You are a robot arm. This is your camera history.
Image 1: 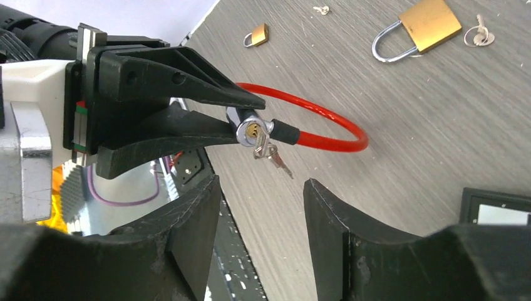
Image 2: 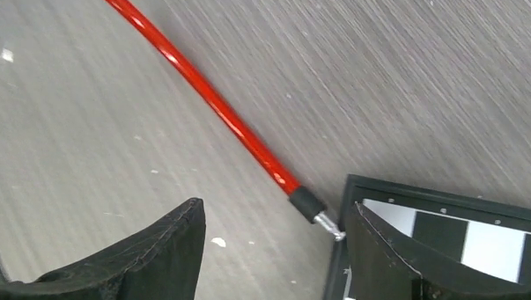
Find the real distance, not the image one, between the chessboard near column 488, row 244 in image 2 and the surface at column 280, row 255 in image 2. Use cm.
14.9 cm

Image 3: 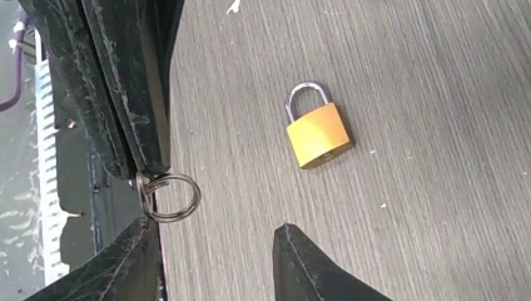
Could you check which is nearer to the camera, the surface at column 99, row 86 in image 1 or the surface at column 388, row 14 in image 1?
the surface at column 99, row 86 in image 1

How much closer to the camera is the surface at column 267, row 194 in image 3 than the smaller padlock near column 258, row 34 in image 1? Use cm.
14.4 cm

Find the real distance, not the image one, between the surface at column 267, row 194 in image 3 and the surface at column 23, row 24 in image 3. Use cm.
35.0 cm

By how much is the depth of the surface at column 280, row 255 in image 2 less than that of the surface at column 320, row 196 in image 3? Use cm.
5.8 cm

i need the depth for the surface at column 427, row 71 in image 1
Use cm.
35.0 cm

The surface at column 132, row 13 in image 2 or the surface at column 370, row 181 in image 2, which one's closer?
the surface at column 370, row 181 in image 2

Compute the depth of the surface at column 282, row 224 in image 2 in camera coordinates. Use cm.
30.0 cm

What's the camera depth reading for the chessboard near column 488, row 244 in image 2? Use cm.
24.6 cm

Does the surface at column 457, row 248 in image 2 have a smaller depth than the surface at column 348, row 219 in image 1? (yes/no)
no

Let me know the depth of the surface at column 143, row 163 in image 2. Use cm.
33.4 cm

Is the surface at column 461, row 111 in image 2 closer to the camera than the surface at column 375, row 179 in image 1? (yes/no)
yes

